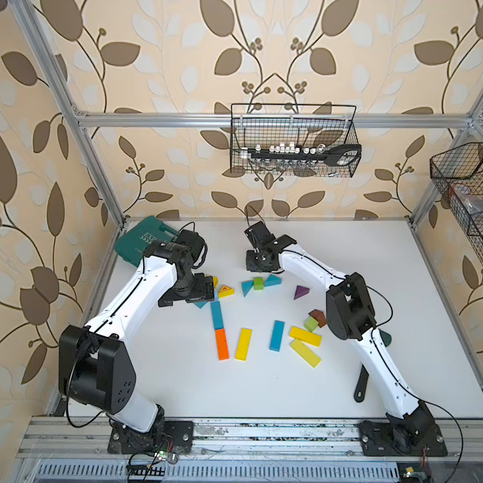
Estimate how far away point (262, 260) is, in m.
0.813
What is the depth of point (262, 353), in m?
0.890
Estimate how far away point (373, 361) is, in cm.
66.2
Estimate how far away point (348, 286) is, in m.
0.692
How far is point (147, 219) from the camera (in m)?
1.169
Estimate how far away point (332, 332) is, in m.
0.691
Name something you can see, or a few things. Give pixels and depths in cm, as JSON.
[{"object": "yellow rectangular block", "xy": [243, 344], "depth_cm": 90.4}, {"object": "purple triangle block", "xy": [299, 292], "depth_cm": 99.4}, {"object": "orange rectangular block", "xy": [222, 346], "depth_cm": 90.1}, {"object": "yellow rectangular block", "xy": [296, 333], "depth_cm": 93.0}, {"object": "teal long block upright", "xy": [278, 331], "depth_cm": 93.2}, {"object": "lime yellow rectangular block", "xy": [296, 344], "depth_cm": 90.1}]
